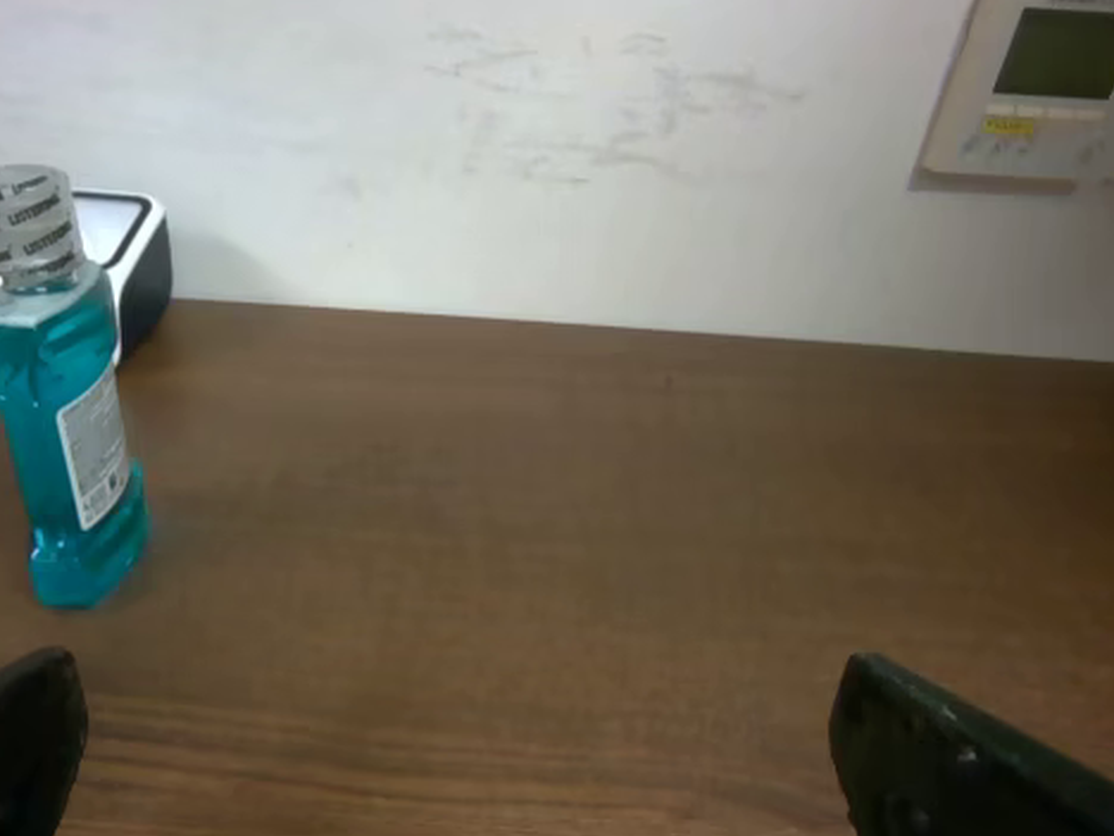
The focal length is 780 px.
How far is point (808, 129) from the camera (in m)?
0.560
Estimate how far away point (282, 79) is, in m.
0.552
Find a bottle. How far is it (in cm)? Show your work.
Location: (58, 410)
Endpoints: (15, 168), (87, 606)
Size in pixels = √((87 - 15)² + (606 - 168)²) = 444 px
Real size ≈ 17.7 cm
Depth = focal length × real size / size in pixels = 780 × 17.7 / 444 = 31.1 cm
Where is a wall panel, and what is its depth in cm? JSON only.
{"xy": [1079, 77], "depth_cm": 53.3}
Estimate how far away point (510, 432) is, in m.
0.480
